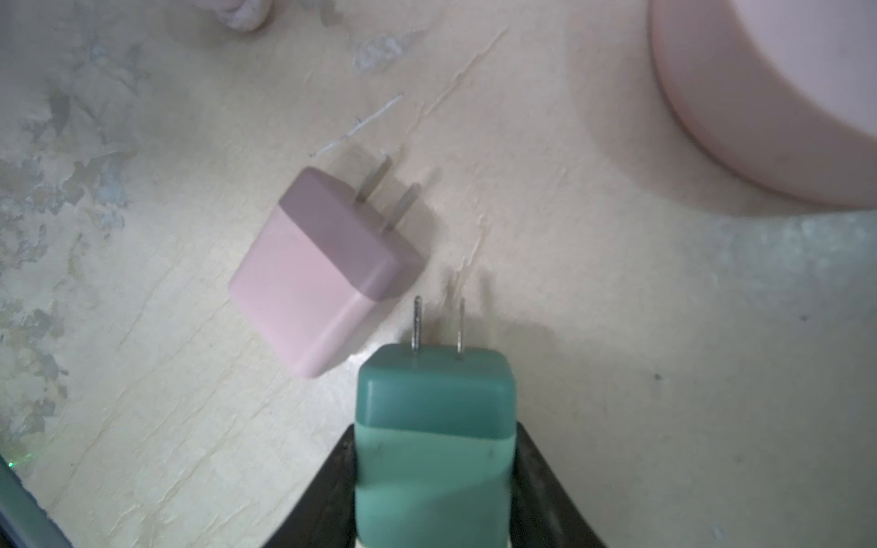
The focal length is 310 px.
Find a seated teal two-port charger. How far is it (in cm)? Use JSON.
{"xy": [434, 429], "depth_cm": 7.5}
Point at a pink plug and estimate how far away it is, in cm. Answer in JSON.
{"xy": [330, 263], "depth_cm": 8.3}
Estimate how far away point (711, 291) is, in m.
0.086
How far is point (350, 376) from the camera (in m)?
0.111
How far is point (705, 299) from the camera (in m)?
0.086
